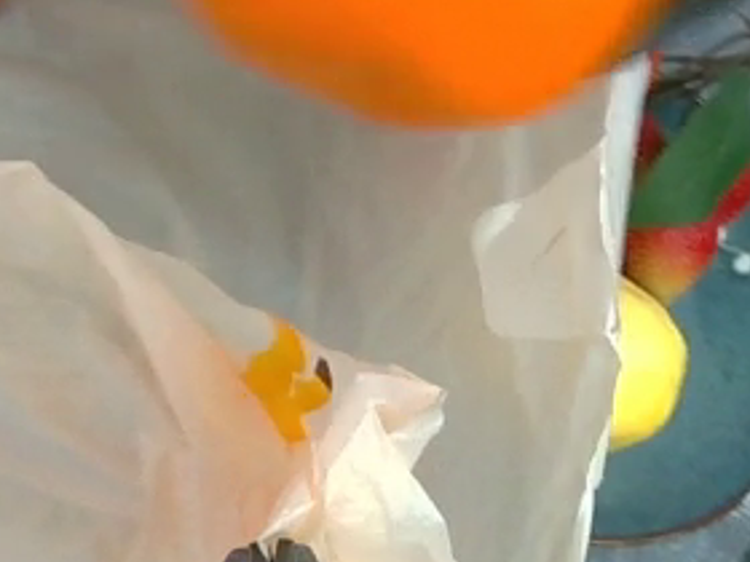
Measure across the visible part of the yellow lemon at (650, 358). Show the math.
Real size ~ 4.7 cm
Edges: (647, 436), (654, 300)
Size in the image = sqrt((654 - 647)**2 + (436 - 300)**2) = 136 px
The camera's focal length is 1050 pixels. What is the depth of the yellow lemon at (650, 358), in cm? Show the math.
Distance = focal length * real size / size in the image = 1050 * 4.7 / 136 = 36.3 cm
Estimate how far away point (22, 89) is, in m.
0.394
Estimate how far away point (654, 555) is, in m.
0.420
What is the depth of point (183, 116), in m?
0.415
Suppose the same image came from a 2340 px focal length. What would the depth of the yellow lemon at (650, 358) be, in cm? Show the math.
Distance = focal length * real size / size in the image = 2340 * 4.7 / 136 = 80.9 cm
